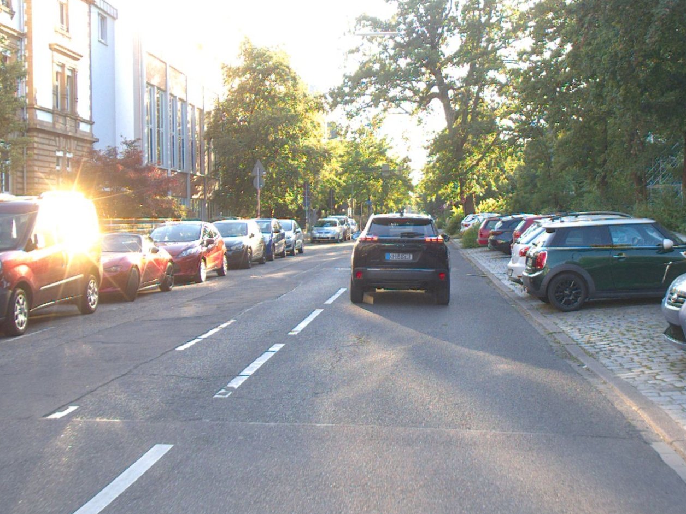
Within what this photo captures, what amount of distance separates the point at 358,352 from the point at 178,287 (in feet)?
35.4

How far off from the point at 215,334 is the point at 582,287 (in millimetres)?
6414

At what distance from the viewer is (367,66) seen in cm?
6050

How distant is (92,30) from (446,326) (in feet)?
125

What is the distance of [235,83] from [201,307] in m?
47.7

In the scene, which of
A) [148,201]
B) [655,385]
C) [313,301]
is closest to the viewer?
[655,385]

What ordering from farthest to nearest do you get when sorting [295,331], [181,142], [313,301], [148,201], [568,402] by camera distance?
[181,142] → [148,201] → [313,301] → [295,331] → [568,402]

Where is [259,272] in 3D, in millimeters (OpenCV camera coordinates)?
(-2301, 404, 24630)

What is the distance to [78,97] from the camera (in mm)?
43580

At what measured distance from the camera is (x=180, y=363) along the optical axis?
9.08m

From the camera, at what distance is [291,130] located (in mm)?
56418

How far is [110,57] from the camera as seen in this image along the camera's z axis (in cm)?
4834

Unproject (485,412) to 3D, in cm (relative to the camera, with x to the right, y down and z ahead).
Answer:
(111, 116, 689)

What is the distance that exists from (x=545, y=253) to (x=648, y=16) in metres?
4.40

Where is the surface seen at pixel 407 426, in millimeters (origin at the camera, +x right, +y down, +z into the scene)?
(468, 1173, 6426)

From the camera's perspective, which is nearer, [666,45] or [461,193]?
[666,45]

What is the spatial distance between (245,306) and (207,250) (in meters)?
7.47

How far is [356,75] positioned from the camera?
61.2m

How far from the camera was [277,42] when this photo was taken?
64202 mm

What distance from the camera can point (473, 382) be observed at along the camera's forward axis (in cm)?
806

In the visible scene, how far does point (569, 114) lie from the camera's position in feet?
108

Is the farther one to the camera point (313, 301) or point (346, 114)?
point (346, 114)

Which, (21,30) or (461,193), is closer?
(21,30)
